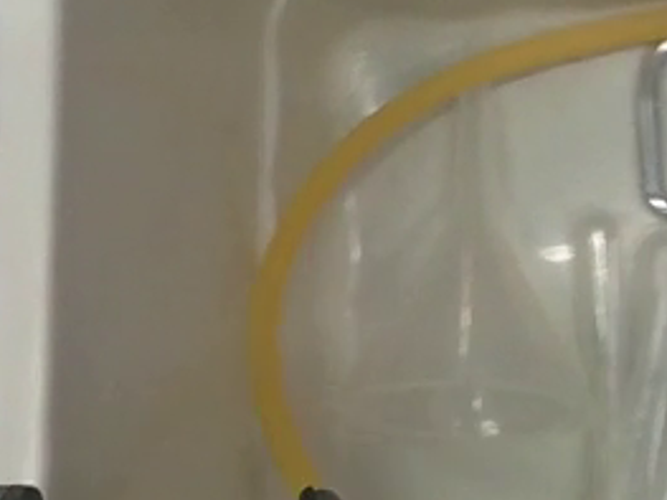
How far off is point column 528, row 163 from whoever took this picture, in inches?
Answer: About 12 in.
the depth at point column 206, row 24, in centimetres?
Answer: Somewhere near 23 cm.
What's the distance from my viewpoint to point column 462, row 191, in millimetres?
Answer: 298 mm, roughly.
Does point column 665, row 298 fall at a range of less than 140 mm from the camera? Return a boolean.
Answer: False
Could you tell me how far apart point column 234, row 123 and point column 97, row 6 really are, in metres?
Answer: It comes to 0.07 m.
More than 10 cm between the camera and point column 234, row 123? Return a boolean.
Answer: True
